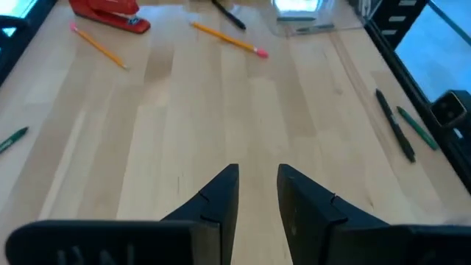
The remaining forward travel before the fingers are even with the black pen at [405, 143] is 23.9 cm.
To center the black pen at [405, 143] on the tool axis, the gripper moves 24.5 cm right and 8.0 cm down.
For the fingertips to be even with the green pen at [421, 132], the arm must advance 25.8 cm.
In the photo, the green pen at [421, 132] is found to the right of the gripper.
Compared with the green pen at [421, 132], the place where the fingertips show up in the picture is lower.
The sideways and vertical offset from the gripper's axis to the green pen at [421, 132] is 28.0 cm right and 6.8 cm down.
